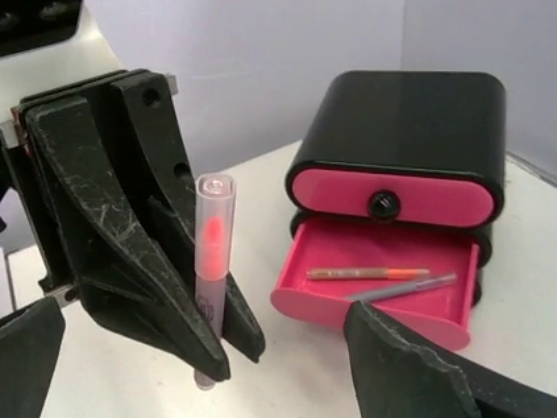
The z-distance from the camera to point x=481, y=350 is 53.0 centimetres.
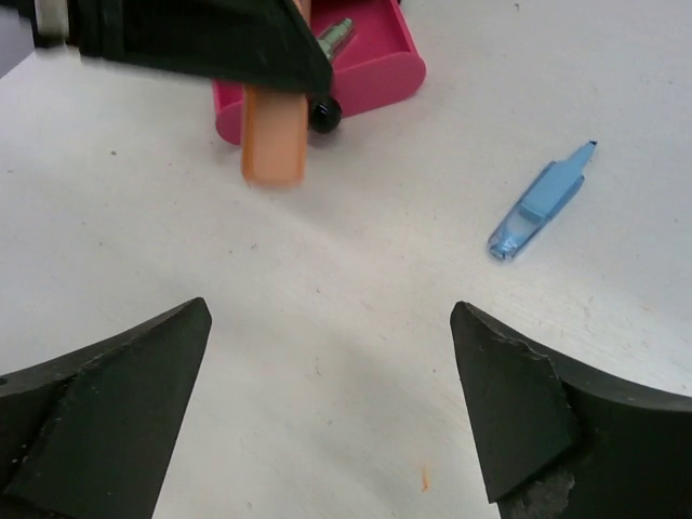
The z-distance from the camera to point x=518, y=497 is 9.5 centimetres.
